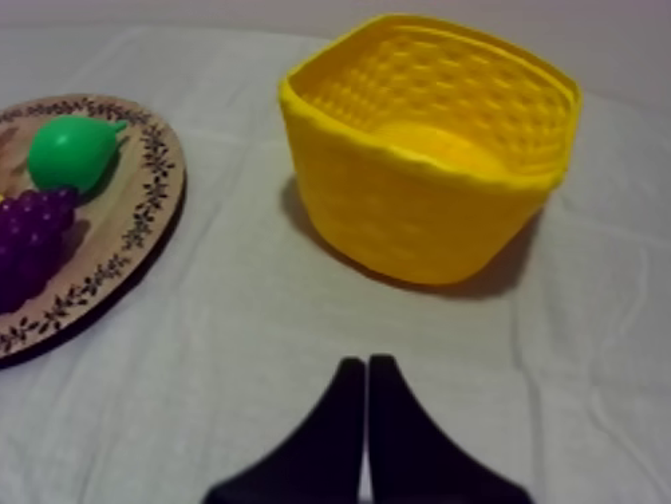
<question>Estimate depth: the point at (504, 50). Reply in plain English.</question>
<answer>Somewhere near 40.1 cm.</answer>
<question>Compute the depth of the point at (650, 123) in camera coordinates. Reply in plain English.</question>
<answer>56.8 cm or so.</answer>
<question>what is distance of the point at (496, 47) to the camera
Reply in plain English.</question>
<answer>Close to 40.3 cm.</answer>
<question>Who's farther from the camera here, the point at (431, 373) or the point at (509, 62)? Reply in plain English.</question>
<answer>The point at (509, 62) sits farther back.</answer>
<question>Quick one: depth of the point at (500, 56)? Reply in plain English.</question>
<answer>I'd estimate 40.4 cm.</answer>
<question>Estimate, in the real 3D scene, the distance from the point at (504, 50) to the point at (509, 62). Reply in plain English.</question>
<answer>Close to 1.1 cm.</answer>
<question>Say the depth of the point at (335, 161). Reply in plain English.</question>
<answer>28.6 cm or so.</answer>
